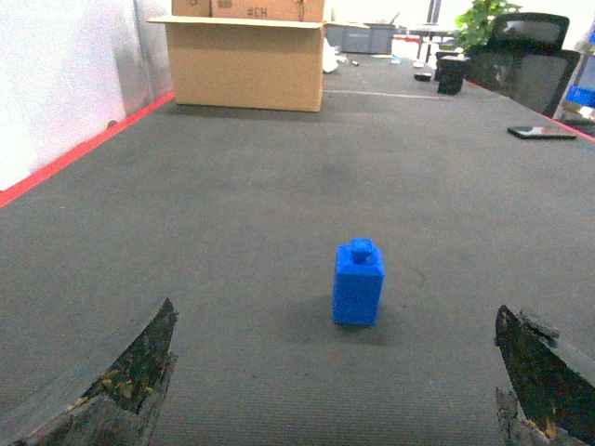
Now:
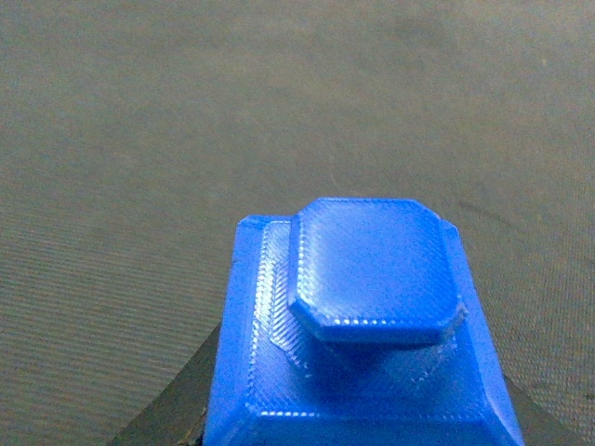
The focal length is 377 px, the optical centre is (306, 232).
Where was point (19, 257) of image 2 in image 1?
[178, 284]
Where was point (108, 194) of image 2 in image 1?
[204, 259]
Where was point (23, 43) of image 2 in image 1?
[120, 194]
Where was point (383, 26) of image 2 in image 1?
[316, 171]
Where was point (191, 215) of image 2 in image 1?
[244, 264]
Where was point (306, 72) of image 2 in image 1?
[279, 200]
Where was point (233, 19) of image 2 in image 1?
[232, 173]
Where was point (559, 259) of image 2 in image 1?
[397, 266]
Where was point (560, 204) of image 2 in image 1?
[400, 248]
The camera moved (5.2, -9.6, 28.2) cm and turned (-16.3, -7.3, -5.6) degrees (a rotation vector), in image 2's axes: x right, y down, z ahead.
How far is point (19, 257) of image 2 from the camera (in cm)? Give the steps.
In image 1: (178, 284)
Lens distortion: small
Corrected for the turn = (178, 284) rotated by (16.3, 7.3, 5.6) degrees = (230, 166)
Disparity in x = 230 - 19 = 211 px
Pixels from centre = 230 - 306 = -76 px
Depth = (focal length × move right - pixels from centre × move ahead) / disparity = (377 × 5.2 - (-76) × 28.2) / 211 = (1960.4 - (-2143.2)) / 211 = 4103.6 / 211 = 19.4 cm
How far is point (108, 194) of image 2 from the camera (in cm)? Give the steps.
In image 1: (204, 259)
Lens distortion: small
Corrected for the turn = (204, 259) rotated by (16.3, 7.3, 5.6) degrees = (256, 143)
Disparity in x = 256 - 108 = 148 px
Pixels from centre = 256 - 306 = -50 px
Depth = (focal length × move right - pixels from centre × move ahead) / disparity = (377 × 5.2 - (-50) × 28.2) / 148 = (1960.4 - (-1410)) / 148 = 3370.4 / 148 = 22.8 cm
